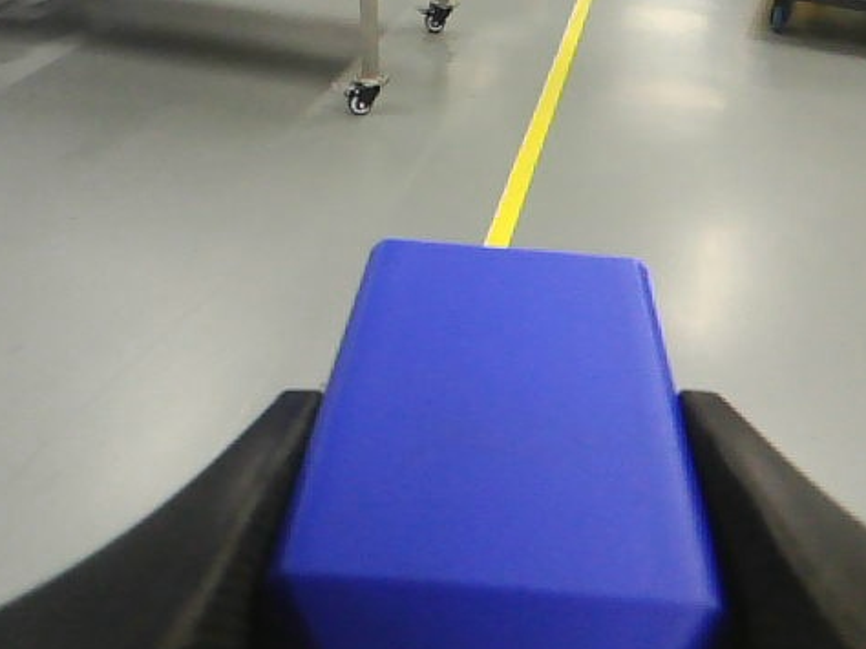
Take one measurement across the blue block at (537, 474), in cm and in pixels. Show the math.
Actual span: about 4.2 cm
Endpoints: (307, 457), (695, 486)
Span in pixels = sqrt((695 - 307)^2 + (486 - 457)^2) = 389 px
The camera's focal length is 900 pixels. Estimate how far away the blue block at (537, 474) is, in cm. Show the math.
Distance from the camera = focal length * actual span / span in pixels = 900 * 4.2 / 389 = 9.7 cm
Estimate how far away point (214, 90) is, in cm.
262.0
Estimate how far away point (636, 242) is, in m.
2.07
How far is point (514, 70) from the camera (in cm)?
291.0
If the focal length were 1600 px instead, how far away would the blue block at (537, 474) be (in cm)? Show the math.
Distance from the camera = focal length * actual span / span in pixels = 1600 * 4.2 / 389 = 17.3 cm
